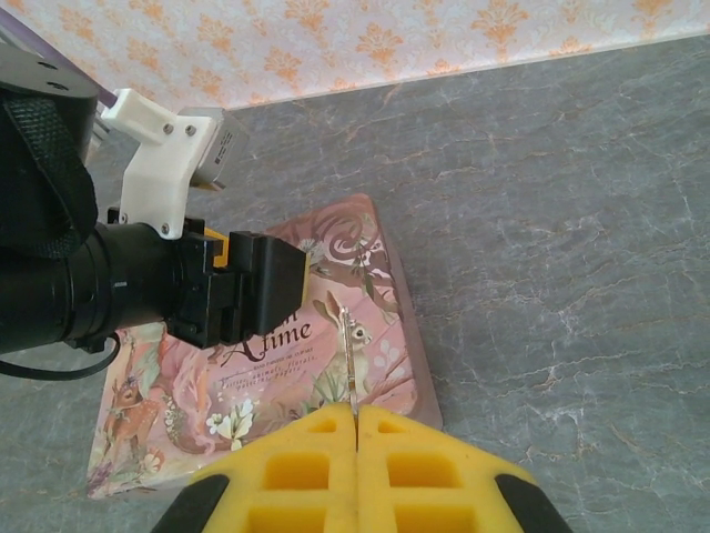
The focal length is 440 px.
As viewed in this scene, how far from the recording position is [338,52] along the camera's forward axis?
0.553m

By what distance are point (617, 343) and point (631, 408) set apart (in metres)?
0.044

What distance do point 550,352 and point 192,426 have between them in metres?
0.258

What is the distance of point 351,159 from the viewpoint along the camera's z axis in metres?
0.496

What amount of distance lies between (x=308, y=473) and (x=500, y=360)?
0.910ft

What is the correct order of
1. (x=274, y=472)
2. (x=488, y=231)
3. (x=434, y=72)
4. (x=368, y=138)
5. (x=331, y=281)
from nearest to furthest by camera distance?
(x=274, y=472) → (x=331, y=281) → (x=488, y=231) → (x=368, y=138) → (x=434, y=72)

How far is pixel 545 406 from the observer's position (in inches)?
11.68

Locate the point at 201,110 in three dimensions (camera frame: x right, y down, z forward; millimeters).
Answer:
(-90, -87, 246)

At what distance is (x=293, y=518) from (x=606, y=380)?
0.294m

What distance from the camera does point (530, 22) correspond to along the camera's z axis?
463 millimetres

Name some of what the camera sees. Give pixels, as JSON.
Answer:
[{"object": "thin silver key", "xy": [350, 354]}]

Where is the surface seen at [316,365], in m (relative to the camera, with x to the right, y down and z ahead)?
(-0.028, 0.067, 0.282)

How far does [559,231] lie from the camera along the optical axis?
35.8 cm

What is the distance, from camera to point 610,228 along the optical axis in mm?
343

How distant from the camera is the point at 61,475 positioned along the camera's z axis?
1.380 ft

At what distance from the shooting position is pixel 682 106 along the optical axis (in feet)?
1.231

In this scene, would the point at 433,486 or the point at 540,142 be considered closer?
the point at 433,486

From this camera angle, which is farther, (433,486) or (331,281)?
(331,281)
